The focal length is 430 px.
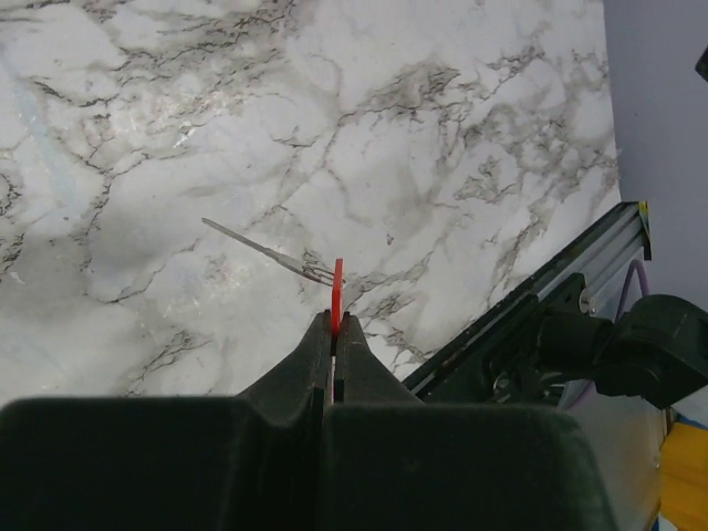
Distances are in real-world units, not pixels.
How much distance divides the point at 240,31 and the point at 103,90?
0.081m

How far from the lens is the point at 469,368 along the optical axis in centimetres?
39.3

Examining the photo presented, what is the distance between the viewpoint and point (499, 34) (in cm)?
38.1

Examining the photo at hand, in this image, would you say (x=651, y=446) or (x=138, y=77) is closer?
(x=138, y=77)

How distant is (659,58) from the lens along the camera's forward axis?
524 mm

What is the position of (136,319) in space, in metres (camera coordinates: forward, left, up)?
(0.213, 0.109, -0.024)

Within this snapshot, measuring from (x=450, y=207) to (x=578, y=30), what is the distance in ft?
0.956

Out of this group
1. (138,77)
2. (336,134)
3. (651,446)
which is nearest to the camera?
(138,77)

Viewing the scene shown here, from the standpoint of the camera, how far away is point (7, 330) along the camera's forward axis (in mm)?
181

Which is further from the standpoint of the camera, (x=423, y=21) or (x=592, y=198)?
(x=592, y=198)

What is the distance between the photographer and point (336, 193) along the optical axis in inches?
11.16

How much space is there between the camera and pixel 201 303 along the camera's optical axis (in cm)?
23.3

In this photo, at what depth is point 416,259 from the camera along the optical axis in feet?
1.104

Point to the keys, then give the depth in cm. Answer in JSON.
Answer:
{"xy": [271, 252], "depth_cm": 25.7}

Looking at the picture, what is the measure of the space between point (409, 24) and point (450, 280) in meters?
0.198

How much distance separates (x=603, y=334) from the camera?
40.6 cm

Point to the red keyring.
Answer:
(336,290)

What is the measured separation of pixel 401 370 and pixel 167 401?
12.30 inches

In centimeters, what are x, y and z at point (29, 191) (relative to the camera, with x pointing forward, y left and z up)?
(18.2, 14.0, 3.4)

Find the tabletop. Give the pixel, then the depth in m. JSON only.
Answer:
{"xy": [443, 133], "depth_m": 0.343}
